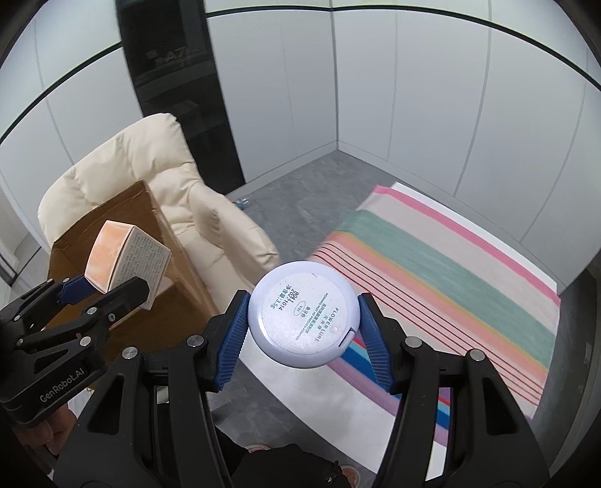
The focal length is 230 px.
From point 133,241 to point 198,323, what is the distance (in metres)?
0.186

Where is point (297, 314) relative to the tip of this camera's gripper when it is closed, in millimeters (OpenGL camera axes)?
(-3, 0, 23)

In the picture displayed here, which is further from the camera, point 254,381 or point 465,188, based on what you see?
point 465,188

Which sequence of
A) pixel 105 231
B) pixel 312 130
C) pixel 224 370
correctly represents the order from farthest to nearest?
pixel 312 130
pixel 105 231
pixel 224 370

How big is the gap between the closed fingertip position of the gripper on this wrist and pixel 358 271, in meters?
0.294

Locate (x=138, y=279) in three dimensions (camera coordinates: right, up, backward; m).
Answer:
(-0.108, -0.029, -0.125)

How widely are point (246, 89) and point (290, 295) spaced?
1.143 metres

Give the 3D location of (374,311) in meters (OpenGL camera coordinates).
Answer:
(0.034, -0.034, -0.098)

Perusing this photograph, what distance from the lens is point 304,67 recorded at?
103.9cm

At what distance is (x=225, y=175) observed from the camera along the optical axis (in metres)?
1.163

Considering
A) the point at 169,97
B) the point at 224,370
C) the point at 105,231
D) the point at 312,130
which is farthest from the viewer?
the point at 312,130

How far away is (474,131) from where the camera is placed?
759 millimetres

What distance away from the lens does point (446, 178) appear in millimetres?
1038

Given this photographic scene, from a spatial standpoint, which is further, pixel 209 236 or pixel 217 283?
pixel 209 236

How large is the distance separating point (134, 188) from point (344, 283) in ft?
1.481

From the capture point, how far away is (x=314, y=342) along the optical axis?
0.099 m

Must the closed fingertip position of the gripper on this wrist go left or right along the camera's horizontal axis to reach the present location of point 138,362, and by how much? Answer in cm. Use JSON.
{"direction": "left", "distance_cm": 5.7}

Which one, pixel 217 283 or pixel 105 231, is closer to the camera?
pixel 105 231

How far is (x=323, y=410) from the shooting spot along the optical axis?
10.05 inches

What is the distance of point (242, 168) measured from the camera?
1211mm

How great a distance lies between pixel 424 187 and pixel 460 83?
2.158 ft

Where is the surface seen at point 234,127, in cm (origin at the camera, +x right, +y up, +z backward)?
(-33.0, 54.5, -103.2)

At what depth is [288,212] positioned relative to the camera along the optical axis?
3.973ft

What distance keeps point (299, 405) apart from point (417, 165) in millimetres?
1288

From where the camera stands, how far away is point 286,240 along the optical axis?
1.086 meters

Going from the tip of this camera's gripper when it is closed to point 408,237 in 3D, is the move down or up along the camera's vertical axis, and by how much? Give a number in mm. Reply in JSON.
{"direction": "up", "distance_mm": 36}

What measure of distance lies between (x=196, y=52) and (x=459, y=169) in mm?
1355
